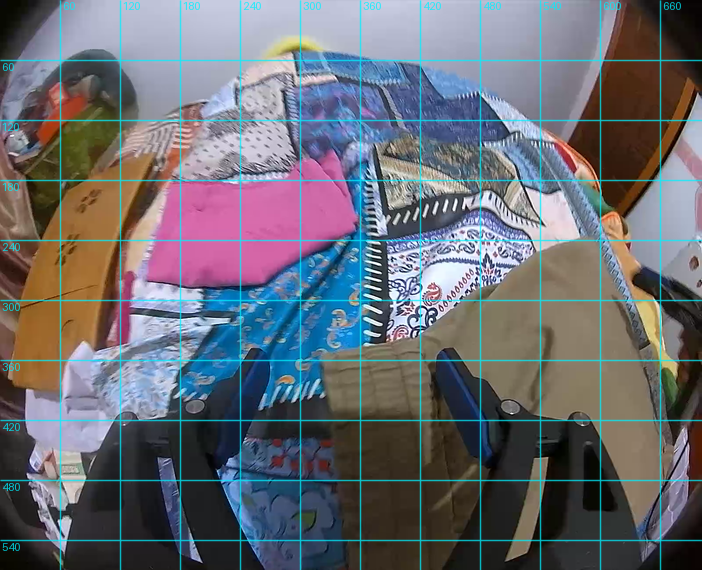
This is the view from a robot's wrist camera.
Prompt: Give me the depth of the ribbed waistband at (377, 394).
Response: roughly 11.2 centimetres

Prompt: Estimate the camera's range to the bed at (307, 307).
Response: roughly 22.2 centimetres

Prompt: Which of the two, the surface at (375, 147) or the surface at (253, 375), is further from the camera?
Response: the surface at (375, 147)

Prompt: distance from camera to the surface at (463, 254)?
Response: roughly 19.4 centimetres

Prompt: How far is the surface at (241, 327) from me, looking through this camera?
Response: roughly 22.2 centimetres

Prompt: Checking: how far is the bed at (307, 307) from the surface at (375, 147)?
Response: roughly 21.4 centimetres

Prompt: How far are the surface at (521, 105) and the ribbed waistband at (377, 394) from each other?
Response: roughly 211.0 centimetres

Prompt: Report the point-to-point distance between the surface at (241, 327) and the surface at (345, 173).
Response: roughly 20.2 centimetres

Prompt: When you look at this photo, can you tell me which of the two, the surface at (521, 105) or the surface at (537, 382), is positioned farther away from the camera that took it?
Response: the surface at (521, 105)

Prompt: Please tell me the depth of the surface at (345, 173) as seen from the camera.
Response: roughly 29.5 centimetres

